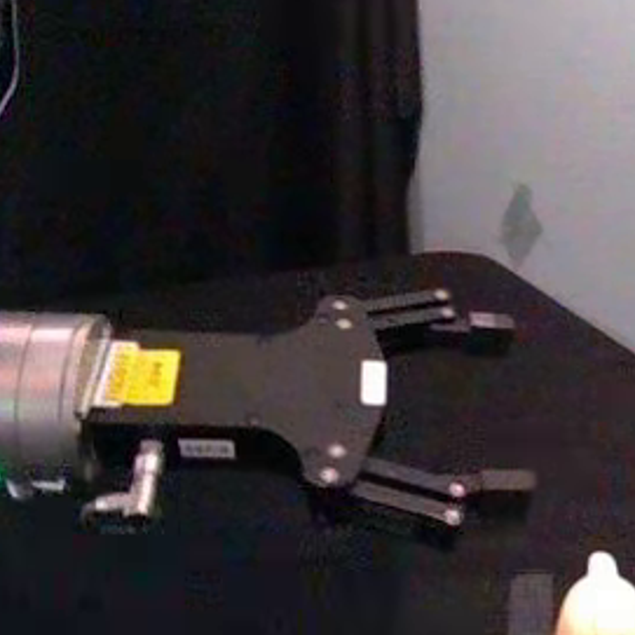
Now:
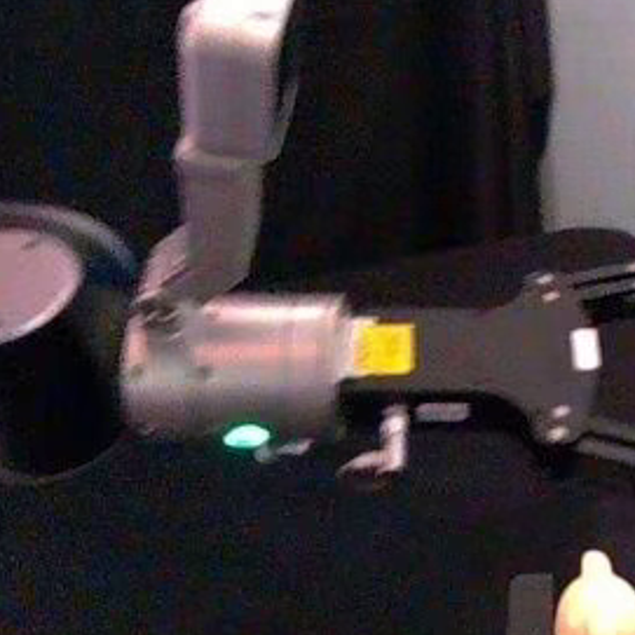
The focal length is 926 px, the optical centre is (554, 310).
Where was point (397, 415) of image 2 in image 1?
[151, 452]
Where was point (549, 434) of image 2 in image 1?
[321, 475]
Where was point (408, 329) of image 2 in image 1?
[175, 355]
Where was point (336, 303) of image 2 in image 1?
[87, 324]
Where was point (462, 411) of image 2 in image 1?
[228, 448]
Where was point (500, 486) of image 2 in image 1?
[311, 526]
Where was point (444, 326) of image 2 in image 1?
[217, 354]
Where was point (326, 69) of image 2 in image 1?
[175, 71]
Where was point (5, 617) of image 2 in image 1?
out of view
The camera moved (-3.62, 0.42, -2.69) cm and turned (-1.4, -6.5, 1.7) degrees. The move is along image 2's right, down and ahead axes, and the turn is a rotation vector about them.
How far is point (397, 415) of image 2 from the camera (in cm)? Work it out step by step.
Same point in image 1: (151, 452)
Lens distortion: small
Without the rotation = (151, 452) rotated by (1.4, 6.5, -1.7) degrees = (275, 433)
Shift in x = 275 - 397 = -122 px
Pixels from centre = 275 - 554 = -279 px
Depth = (focal length × move right - pixels from centre × move ahead) / shift = (926 × (-3.62) - (-279) × (-2.69)) / (-122) = (-3352.12 - 750.51) / (-122) = -4102.63 / (-122) = 33.6 cm
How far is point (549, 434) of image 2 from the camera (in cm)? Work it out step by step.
Same point in image 1: (321, 475)
Lens distortion: small
Without the rotation = (321, 475) rotated by (1.4, 6.5, -1.7) degrees = (435, 454)
Shift in x = 435 - 549 = -114 px
Pixels from centre = 435 - 554 = -119 px
Depth = (focal length × move right - pixels from centre × move ahead) / shift = (926 × (-3.62) - (-119) × (-2.69)) / (-114) = (-3352.12 - 320.11) / (-114) = -3672.23 / (-114) = 32.2 cm
